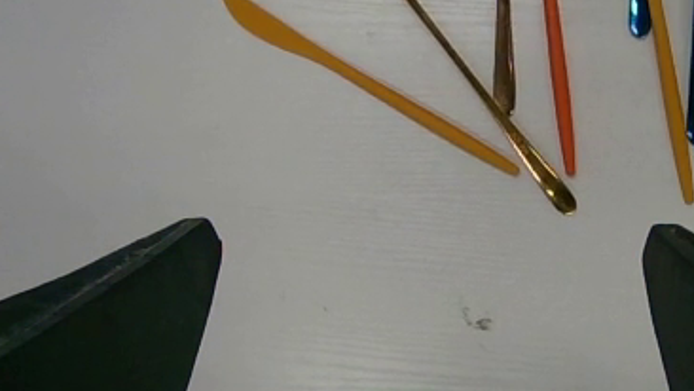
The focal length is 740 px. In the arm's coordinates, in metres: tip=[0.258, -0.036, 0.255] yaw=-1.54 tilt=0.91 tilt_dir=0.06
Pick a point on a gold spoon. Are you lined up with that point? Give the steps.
Gold spoon: at (461, 74)
Going straight down, the gripper lands at: (464, 196)
Gap right in the picture ≈ -0.002 m
Gap up in the picture ≈ 0.063 m
Picture right, in the arm's axes = (cos(yaw), sin(yaw)) = (cos(-1.54), sin(-1.54)) = (0.031, -1.000)
Picture up, in the arm's axes = (-sin(yaw), cos(yaw)) = (1.000, 0.031)
Move = gap right * picture right + gap up * picture up = -0.002 * (0.031, -1.000) + 0.063 * (1.000, 0.031) = (0.063, 0.004) m
Target = tip + move = (0.258, -0.036) + (0.063, 0.004) = (0.321, -0.032) m
Distance to move = sqrt(0.063^2 + 0.004^2) = 0.063 m
Lined up (within 0.02 m)? 0.063 >= 0.02, so no
